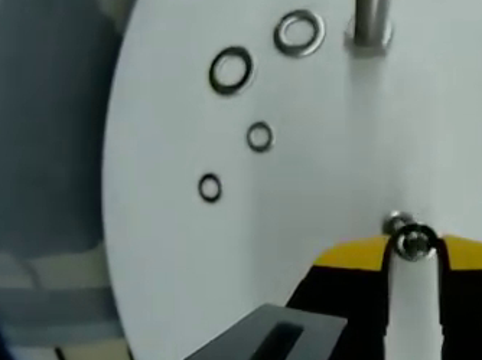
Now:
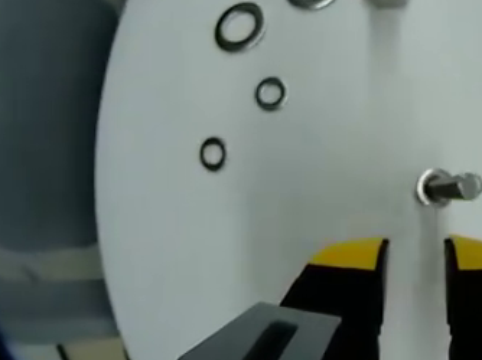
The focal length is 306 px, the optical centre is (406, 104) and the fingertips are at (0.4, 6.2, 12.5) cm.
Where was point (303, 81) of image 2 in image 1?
[291, 124]
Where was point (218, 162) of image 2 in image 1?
[215, 195]
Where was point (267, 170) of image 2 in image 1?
[258, 204]
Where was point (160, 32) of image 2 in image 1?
[159, 69]
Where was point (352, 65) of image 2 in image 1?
[334, 112]
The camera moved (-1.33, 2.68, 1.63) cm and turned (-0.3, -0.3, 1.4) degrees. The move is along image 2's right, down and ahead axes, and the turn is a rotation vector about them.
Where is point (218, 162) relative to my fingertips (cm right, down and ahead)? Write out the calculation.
Same point in image 1: (215, 195)
Lens distortion: too large to triangulate
Depth ≈ 14.0 cm
Right of the camera ≈ -10.1 cm
Down from the camera ≈ 3.1 cm
From the fingertips = (right, down, depth) - fingertips = (-10.1, 3.1, 14.0) - (0.4, 6.2, 12.5) = (-10.5, -3.1, 1.5) cm
Between the fingers? no
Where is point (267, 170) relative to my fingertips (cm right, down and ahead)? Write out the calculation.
Same point in image 1: (258, 204)
Lens distortion: too large to triangulate
Depth ≈ 14.4 cm
Right of the camera ≈ -7.1 cm
Down from the camera ≈ 3.4 cm
From the fingertips = (right, down, depth) - fingertips = (-7.1, 3.4, 14.4) - (0.4, 6.2, 12.5) = (-7.5, -2.8, 1.9) cm
Between the fingers? no
